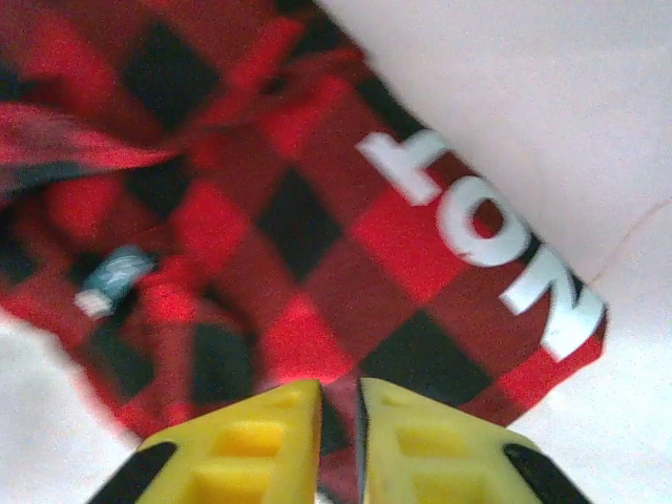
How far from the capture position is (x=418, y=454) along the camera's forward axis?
0.073 m

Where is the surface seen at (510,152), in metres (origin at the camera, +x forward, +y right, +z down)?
(0.181, 0.078, -0.044)

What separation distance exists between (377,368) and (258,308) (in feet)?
0.197

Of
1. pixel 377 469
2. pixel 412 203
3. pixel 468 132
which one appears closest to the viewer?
pixel 377 469

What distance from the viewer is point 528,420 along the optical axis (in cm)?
20.3

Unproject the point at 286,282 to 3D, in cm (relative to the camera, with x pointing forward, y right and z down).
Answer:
(17.5, -2.0, 1.3)

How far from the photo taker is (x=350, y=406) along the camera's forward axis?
17.6 cm

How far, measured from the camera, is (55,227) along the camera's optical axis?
20.2 cm

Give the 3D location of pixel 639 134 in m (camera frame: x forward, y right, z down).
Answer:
(0.167, 0.125, -0.048)

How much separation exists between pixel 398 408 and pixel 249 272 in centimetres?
12.2

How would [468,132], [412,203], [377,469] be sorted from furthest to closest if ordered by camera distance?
[468,132] → [412,203] → [377,469]

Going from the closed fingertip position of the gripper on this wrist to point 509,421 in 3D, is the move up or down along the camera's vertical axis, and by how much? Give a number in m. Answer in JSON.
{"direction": "down", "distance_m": 0.029}

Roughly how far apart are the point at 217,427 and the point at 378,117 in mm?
122

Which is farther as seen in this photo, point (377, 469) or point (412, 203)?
point (412, 203)

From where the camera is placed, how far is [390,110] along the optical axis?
0.514 ft

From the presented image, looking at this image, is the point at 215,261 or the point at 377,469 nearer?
the point at 377,469

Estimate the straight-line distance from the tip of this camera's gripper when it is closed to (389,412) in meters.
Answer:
0.022

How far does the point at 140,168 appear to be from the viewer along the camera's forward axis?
0.620 ft

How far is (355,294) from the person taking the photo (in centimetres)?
16.0

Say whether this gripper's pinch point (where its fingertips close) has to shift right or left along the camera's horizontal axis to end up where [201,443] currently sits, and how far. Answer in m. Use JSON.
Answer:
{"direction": "left", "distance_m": 0.022}

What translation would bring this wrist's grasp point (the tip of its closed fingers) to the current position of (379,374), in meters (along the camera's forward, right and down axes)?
(0.066, 0.016, 0.014)

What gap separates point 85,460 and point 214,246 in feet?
0.718

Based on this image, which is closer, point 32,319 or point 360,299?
point 360,299

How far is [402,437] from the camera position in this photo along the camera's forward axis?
7.1 centimetres

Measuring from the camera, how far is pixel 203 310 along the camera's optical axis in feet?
0.629

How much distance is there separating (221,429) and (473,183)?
0.123 m

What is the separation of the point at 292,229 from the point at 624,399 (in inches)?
6.77
